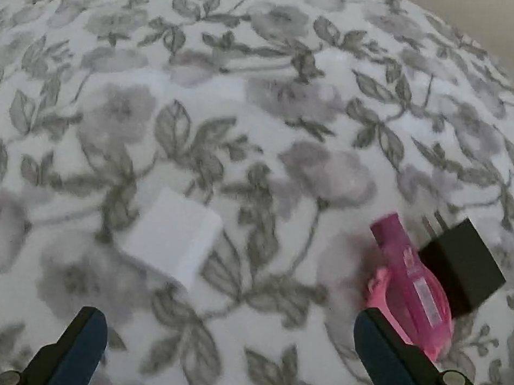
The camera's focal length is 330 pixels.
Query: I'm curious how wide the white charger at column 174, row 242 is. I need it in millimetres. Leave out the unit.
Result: 42
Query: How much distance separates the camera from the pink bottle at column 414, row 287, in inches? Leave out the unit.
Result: 6
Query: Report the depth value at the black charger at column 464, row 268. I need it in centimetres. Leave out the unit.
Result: 16
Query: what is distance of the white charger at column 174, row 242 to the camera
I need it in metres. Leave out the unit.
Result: 0.17
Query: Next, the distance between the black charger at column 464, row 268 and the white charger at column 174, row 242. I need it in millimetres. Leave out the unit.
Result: 167
